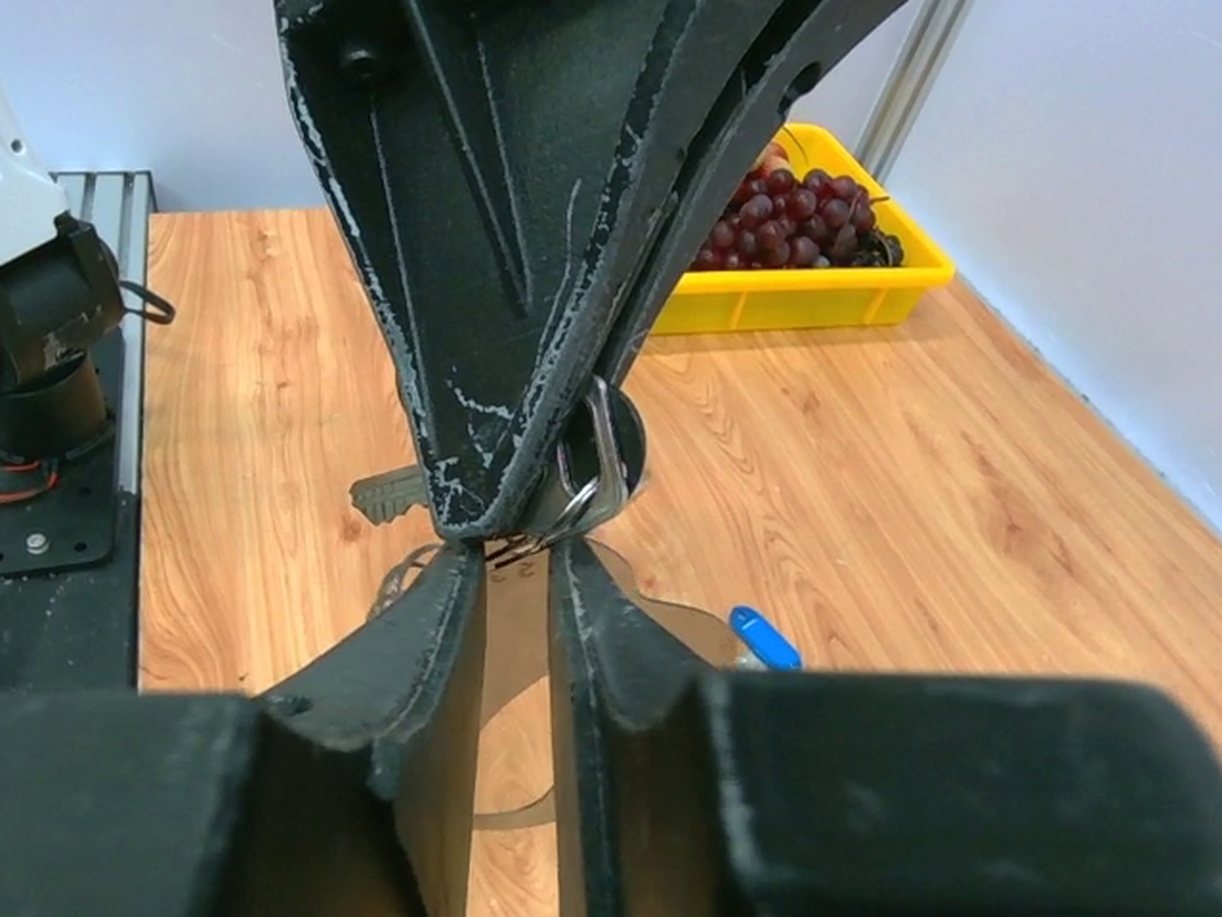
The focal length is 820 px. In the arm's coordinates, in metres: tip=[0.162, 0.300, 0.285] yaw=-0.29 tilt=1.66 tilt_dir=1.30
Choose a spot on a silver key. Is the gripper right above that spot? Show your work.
Silver key: pixel (384, 497)
Going straight down, the gripper lands at: (484, 552)
Gap right in the picture ~ -0.018 m
Gap up in the picture ~ 0.001 m
Picture right, in the arm's axes = (cos(yaw), sin(yaw)) = (cos(-0.29), sin(-0.29)) = (0.958, -0.286)
Picture up, in the arm's axes = (-sin(yaw), cos(yaw)) = (0.286, 0.958)
Move = gap right * picture right + gap up * picture up = -0.018 * (0.958, -0.286) + 0.001 * (0.286, 0.958) = (-0.017, 0.006) m
Goal = tip + move = (0.162, 0.300) + (-0.017, 0.006) = (0.145, 0.306) m
Distance to move = sqrt((-0.017)**2 + 0.006**2) = 0.018 m
Lined up (within 0.02 m)? 0.018 < 0.02, so yes
